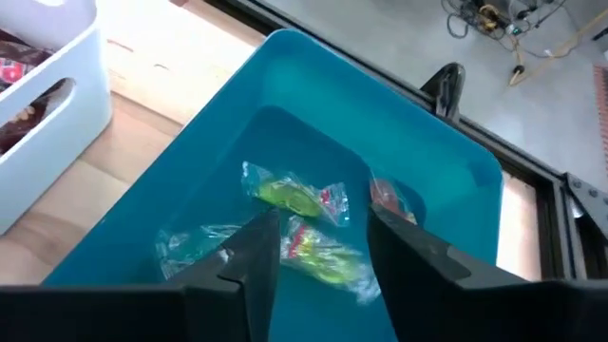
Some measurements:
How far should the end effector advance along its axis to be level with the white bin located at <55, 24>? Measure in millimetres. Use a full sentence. Measured along the approach axis, the fingertips are short of the white bin located at <55, 24> by 95 millimetres.
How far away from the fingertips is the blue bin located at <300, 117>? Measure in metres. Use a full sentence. Right now, the blue bin located at <300, 117> is 0.161 metres from the gripper tips.
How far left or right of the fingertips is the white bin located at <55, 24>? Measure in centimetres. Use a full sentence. With respect to the gripper tips, the lateral displacement of the white bin located at <55, 24> is 15.1 centimetres to the left.
